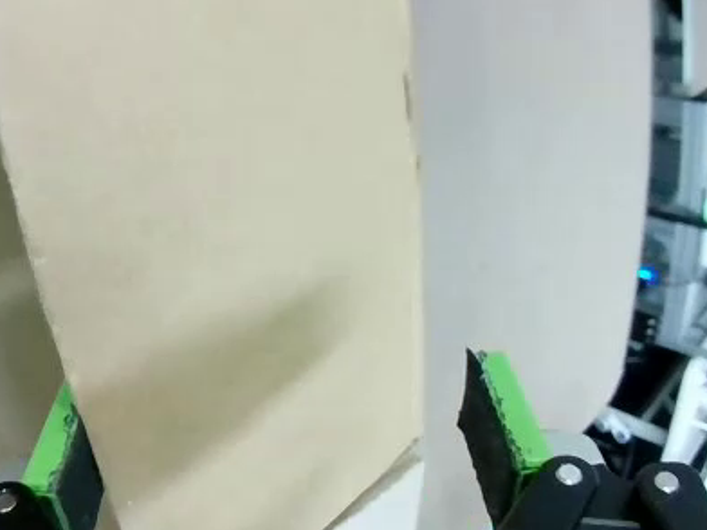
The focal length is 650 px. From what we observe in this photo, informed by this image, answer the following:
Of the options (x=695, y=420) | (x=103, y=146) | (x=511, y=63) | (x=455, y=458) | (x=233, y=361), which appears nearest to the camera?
(x=103, y=146)

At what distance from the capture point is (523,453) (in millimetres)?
109

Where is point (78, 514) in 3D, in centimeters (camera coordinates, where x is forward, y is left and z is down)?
(10.7, 4.9, 4.7)

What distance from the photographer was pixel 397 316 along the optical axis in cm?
18.5

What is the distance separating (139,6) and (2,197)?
12.8cm

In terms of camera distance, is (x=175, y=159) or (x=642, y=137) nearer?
(x=175, y=159)

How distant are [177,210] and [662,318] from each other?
1.498 metres

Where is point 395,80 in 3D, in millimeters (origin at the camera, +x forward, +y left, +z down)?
(158, -11, -45)

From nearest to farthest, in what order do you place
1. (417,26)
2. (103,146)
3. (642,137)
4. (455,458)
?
(103,146) → (417,26) → (455,458) → (642,137)

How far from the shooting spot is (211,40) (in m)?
0.112

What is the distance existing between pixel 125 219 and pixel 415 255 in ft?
0.317

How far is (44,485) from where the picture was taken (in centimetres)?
9.9

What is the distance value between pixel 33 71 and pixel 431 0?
0.280m

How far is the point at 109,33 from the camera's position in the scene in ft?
0.314

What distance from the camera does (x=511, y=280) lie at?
1.506 feet

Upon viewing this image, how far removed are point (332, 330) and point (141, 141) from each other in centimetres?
7.3

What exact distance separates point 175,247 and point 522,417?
0.072 meters

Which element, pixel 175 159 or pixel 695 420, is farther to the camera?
pixel 695 420

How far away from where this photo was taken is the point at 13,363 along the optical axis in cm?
21.4

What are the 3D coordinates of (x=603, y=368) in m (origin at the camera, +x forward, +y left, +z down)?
(0.659, -0.266, 0.110)

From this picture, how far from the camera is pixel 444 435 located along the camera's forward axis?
457mm

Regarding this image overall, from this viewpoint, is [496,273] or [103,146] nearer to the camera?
[103,146]

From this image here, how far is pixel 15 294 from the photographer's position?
0.682ft
